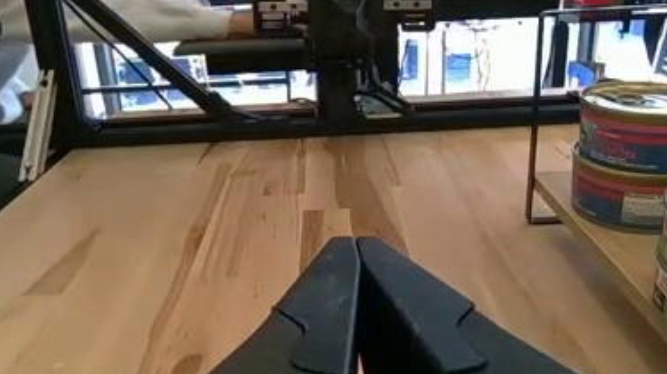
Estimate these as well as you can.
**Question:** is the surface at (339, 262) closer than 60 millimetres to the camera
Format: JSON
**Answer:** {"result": false}

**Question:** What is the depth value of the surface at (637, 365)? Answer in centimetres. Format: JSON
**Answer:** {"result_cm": 34}

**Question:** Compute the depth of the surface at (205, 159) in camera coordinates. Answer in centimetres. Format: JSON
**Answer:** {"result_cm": 67}

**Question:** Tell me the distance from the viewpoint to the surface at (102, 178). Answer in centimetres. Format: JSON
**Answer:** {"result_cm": 63}

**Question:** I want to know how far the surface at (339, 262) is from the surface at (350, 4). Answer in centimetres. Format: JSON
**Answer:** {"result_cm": 47}

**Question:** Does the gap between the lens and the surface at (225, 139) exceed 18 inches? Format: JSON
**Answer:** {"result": true}

